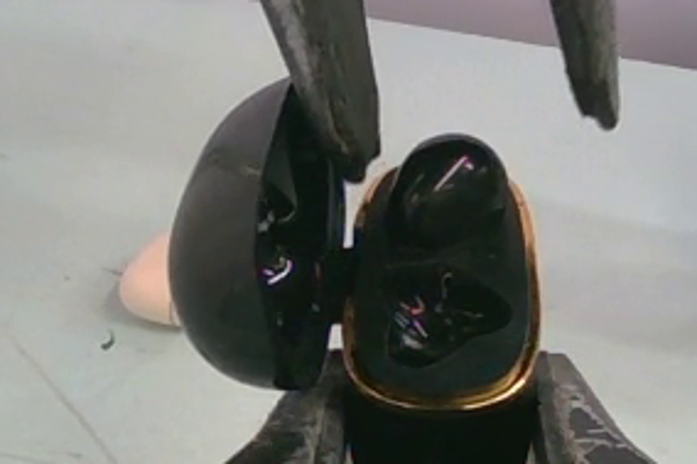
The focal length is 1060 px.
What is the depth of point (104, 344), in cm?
43.3
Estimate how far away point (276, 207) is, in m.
0.116
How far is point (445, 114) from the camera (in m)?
0.619
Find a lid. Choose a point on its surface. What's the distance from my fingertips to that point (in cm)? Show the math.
Where the fingertips would meet: at (453, 371), depth: about 14.9 cm
Lid: at (258, 254), depth: about 11.1 cm
Forward = object depth - fingertip depth = 11.1 - 14.9 = -3.8 cm
Right of the fingertips: about -2.0 cm
Down from the fingertips: about -1.7 cm
Distance = sqrt(forward^2 + right^2 + down^2) = sqrt((-3.8)^2 + (-2.0)^2 + (-1.7)^2) = 4.6 cm
